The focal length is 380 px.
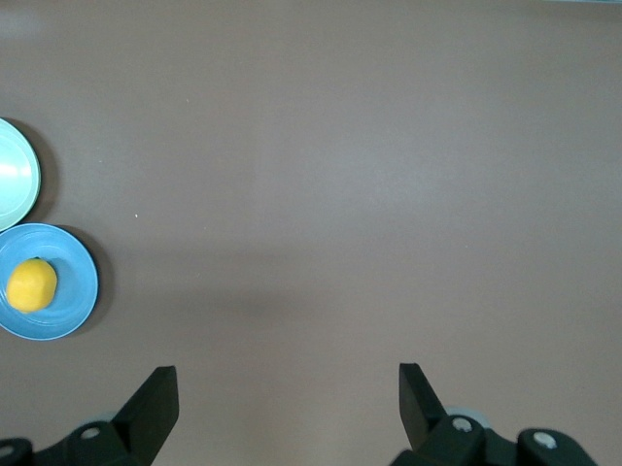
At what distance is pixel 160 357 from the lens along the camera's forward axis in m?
0.650

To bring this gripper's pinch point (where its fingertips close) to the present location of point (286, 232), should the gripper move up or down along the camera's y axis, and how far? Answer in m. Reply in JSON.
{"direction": "up", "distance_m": 0.063}

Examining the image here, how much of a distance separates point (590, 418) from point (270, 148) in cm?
72.1

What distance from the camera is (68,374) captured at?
65.5cm

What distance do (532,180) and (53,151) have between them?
794mm

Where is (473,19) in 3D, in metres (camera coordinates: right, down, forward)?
(0.256, -0.343, 0.595)

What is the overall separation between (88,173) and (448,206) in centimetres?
60.1

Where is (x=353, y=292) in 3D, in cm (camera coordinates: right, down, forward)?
(6.7, 9.8, 63.5)

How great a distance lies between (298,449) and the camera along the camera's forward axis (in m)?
0.661

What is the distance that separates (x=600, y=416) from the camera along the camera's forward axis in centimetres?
64.9

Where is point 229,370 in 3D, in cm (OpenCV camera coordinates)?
(-14.5, 23.6, 65.0)

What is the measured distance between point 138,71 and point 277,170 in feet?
0.912

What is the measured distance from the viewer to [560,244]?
2.046 ft

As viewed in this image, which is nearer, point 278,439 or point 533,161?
point 533,161

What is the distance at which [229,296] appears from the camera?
639mm

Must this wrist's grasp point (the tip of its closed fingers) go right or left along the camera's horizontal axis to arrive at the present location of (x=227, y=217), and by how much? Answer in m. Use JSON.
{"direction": "left", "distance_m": 0.132}

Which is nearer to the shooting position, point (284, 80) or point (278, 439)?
point (284, 80)

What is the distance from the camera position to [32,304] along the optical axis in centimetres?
58.8

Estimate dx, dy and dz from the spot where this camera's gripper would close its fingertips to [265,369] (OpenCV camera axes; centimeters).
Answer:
(-7.2, 17.4, 48.5)

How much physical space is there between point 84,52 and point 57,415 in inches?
24.62

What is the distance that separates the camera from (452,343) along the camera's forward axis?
0.640 m

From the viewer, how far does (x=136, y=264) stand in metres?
0.637

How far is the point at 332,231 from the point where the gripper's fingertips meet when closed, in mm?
469

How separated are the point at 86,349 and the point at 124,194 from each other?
0.926 ft
